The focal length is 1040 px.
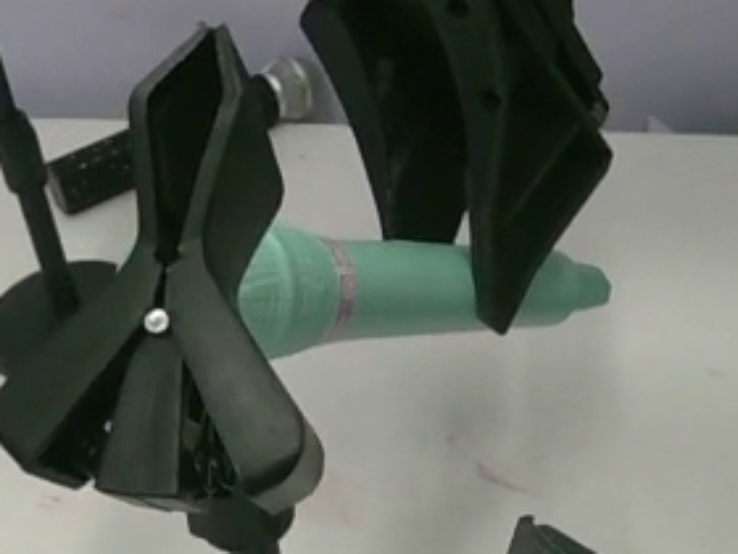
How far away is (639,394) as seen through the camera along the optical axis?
1.895 feet

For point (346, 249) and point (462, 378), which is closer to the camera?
point (346, 249)

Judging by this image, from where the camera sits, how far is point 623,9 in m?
0.790

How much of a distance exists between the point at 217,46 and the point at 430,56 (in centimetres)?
22.7

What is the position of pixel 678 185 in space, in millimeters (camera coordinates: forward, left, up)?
(733, -206, 58)

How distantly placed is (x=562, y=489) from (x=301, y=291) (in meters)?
0.260

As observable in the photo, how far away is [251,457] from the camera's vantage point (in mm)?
151

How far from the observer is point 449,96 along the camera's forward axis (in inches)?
16.16

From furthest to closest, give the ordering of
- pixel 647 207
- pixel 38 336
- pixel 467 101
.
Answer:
pixel 647 207, pixel 38 336, pixel 467 101

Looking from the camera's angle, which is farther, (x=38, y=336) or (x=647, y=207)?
(x=647, y=207)

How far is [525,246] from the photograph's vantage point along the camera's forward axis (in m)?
0.384

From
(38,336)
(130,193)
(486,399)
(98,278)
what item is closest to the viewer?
(486,399)

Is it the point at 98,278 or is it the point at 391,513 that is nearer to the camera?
the point at 391,513

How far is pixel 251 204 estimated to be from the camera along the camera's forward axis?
0.609 ft

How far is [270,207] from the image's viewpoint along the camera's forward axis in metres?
0.195

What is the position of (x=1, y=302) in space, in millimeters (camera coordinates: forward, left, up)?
(646, 236, -15)

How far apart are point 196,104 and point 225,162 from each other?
1.2 cm

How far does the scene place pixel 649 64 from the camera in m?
0.813

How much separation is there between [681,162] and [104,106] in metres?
0.466

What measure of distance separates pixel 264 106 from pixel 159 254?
65.6 centimetres

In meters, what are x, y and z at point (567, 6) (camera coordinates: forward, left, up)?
(0.382, -0.068, 0.092)

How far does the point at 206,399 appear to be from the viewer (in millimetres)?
155

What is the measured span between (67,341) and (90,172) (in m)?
0.607
